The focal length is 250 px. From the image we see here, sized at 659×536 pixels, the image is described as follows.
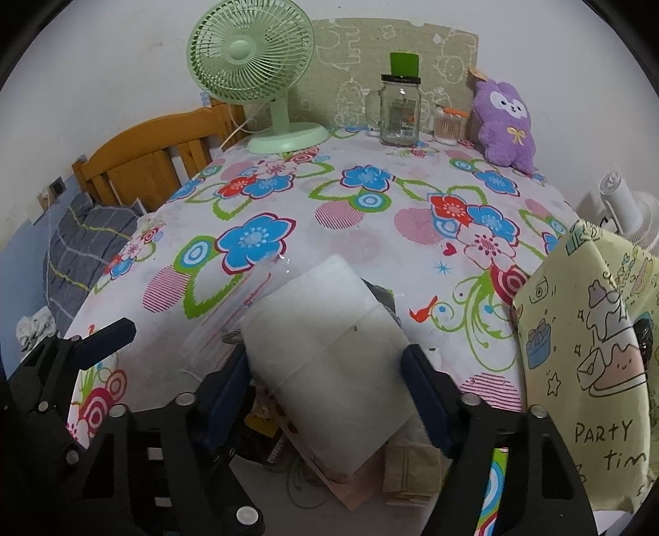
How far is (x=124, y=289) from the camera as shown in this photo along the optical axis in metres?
0.219

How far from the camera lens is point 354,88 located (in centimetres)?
44.5

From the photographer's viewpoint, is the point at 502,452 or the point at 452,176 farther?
the point at 452,176

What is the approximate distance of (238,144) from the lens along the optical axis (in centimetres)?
49.9

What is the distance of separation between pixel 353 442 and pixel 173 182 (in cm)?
88.5

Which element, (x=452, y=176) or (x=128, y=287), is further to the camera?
(x=452, y=176)

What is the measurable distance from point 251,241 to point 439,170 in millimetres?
297

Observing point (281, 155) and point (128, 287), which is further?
point (281, 155)

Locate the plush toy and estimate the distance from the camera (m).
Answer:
[506,123], 0.320 m

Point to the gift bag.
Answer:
(592, 330)

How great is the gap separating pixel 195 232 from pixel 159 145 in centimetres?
58.7

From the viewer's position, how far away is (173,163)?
2.119 feet

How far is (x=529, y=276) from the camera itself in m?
0.190

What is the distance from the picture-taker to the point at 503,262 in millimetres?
204

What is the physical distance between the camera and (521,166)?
34.8 cm

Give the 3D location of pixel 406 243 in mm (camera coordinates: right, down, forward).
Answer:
(74, -37, 229)

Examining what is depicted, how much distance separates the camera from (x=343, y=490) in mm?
100

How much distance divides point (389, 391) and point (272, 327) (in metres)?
0.061

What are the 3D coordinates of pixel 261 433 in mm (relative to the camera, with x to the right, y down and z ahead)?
(-34, 79, 113)
